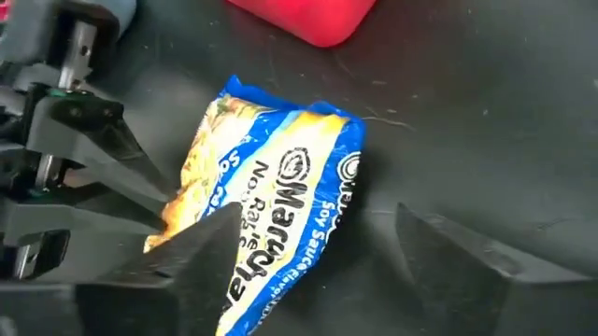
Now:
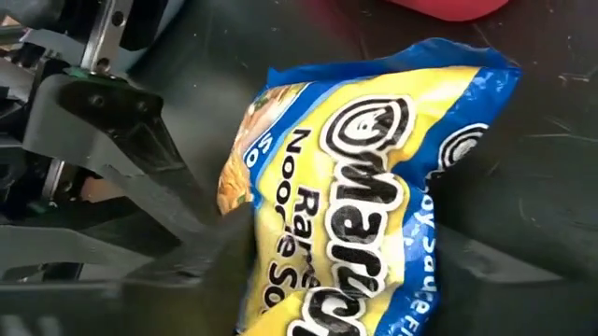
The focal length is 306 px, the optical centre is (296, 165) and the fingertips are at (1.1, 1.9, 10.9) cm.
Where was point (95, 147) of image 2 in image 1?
[78, 145]
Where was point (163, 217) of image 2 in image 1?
[131, 193]
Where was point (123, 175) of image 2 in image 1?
[101, 163]
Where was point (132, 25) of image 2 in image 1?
[95, 52]
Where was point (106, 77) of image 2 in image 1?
[79, 92]
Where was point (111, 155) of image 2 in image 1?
[90, 149]
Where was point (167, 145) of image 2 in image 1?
[130, 139]
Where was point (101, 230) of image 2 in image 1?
[87, 204]
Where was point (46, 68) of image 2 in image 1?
[35, 92]
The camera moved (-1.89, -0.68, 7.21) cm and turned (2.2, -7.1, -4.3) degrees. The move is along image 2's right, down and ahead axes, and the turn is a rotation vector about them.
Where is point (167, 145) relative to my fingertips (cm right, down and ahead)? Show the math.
In image 1: (130, 139)
Lens distortion: small, but the parallax is too slight for a reliable depth
Depth ≈ 14.1 cm
Right of the camera = (x − centre x) × depth / focal length = (167 − 296) × 14.1 / 306 = -5.9 cm
Down from the camera = (y − centre y) × depth / focal length = (145 − 165) × 14.1 / 306 = -0.9 cm
Offset = (right, down, depth) − fingertips = (-5.9, -0.9, 14.1) − (1.1, 1.9, 10.9) = (-7.0, -2.8, 3.2) cm
Between the fingers? no
